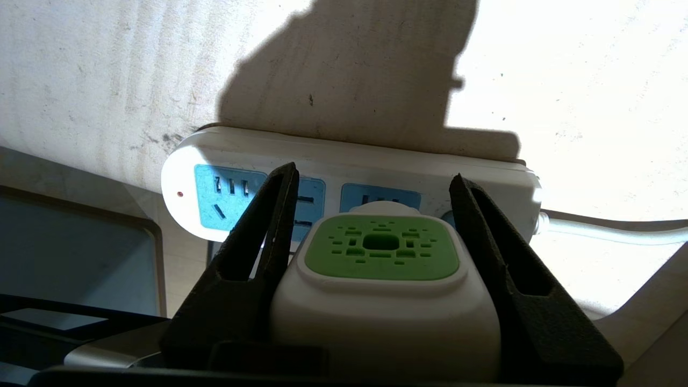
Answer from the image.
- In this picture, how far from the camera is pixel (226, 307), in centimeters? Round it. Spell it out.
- Seven centimetres.
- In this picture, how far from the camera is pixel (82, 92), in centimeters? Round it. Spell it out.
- Nineteen centimetres.
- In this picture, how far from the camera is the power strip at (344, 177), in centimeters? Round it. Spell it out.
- Seventeen centimetres.
